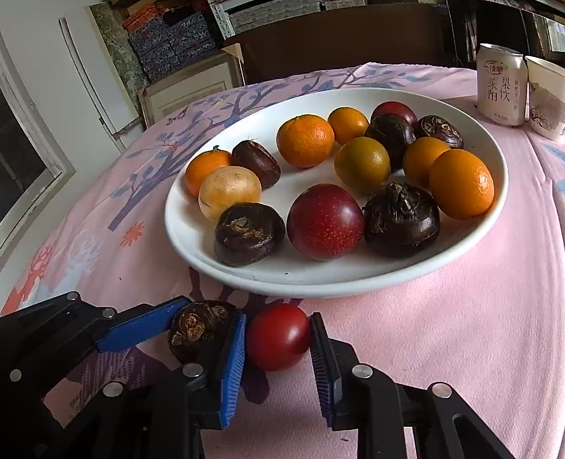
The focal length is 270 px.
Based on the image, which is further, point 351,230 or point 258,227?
point 258,227

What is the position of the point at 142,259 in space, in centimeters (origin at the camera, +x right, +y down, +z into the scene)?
(-12.1, 2.4, 21.0)

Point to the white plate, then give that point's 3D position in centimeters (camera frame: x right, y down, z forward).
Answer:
(364, 281), at (3.1, 1.9, 9.6)

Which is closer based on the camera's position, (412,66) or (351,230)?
(351,230)

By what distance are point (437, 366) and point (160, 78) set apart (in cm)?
166.4

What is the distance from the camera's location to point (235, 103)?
0.448 meters

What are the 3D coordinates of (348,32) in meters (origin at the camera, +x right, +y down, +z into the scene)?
(0.250, -0.762, 0.804)

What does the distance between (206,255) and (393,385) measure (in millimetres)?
120

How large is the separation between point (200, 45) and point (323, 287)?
1419mm

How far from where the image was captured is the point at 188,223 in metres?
0.182

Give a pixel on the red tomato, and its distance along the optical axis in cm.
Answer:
(278, 336), 10.4 cm

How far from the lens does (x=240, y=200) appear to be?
0.169m

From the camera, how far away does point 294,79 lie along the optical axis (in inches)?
18.17

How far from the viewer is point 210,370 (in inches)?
3.02

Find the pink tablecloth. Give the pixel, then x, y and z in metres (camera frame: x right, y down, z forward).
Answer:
[495,326], at (0.106, 0.045, 0.095)

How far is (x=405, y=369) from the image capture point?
100 millimetres

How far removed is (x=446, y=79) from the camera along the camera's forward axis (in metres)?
0.317

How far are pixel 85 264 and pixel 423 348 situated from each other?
32.1cm

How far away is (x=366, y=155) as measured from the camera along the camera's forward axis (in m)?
0.154

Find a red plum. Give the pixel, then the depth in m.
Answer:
[325, 222], 0.124 m

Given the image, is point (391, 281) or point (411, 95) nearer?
point (391, 281)
